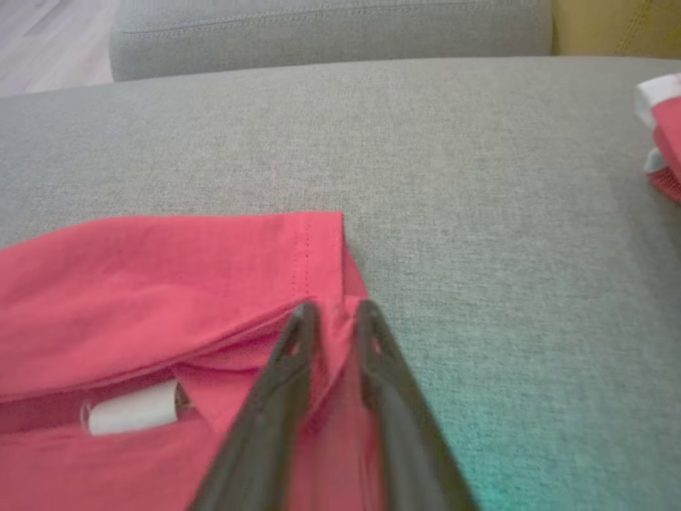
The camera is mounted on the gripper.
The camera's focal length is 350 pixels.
The span of the white label from edge to edge is 0.012 metres.
The true length of the white label, not its pixel size, is 0.030 metres.
distance from the white label to the red hem is roughly 0.072 metres
